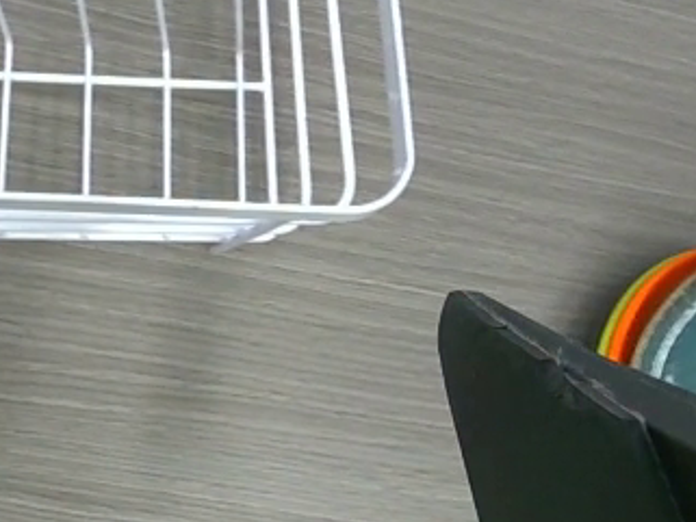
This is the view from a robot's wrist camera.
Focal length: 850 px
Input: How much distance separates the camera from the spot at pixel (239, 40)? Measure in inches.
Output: about 14.2 inches
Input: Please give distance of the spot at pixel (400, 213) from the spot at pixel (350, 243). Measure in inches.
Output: about 1.1 inches
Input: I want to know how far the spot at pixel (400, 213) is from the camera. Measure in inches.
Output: about 14.5 inches
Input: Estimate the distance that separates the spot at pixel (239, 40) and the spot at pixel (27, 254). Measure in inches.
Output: about 5.1 inches
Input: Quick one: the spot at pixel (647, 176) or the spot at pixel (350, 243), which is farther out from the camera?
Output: the spot at pixel (647, 176)
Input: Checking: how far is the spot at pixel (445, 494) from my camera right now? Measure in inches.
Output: about 13.7 inches
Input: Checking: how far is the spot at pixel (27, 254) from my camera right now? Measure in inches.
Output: about 12.3 inches
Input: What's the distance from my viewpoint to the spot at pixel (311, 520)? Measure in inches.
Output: about 12.9 inches
